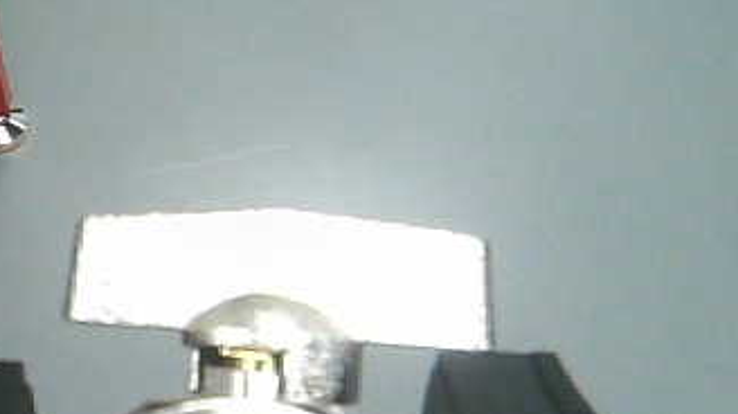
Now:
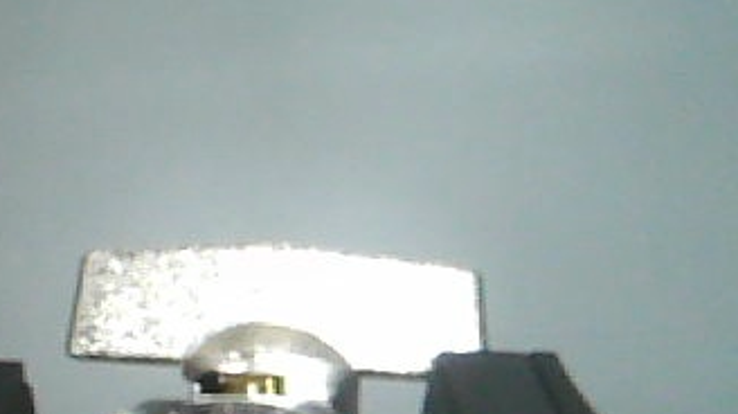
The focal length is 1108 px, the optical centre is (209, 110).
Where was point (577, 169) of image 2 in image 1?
[580, 8]
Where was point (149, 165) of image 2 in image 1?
out of view
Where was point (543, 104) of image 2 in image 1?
out of view
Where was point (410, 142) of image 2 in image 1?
out of view
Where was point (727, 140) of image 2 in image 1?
out of view
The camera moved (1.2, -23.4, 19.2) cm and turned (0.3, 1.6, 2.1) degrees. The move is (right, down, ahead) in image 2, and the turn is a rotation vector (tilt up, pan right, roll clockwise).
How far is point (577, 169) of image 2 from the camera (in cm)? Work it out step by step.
Match in image 1: (580, 8)
Lens distortion: small
With the camera's turn undone = (580, 8) rotated by (-0.3, -1.6, -2.1) degrees = (542, 2)
Parallax in y = 2 − 169 = -167 px
Pixels from centre = 2 − 110 = -108 px
Depth = (focal length × move down − pixels from centre × move ahead) / parallax = (1108 × (-23.4) − (-108) × 19.2) / (-167) = (-25927.2 − (-2073.6)) / (-167) = -23853.6 / (-167) = 142.8 cm
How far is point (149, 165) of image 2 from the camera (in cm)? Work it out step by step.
Match in image 1: out of view, so can't triangulate
Depth ≈ 146.1 cm
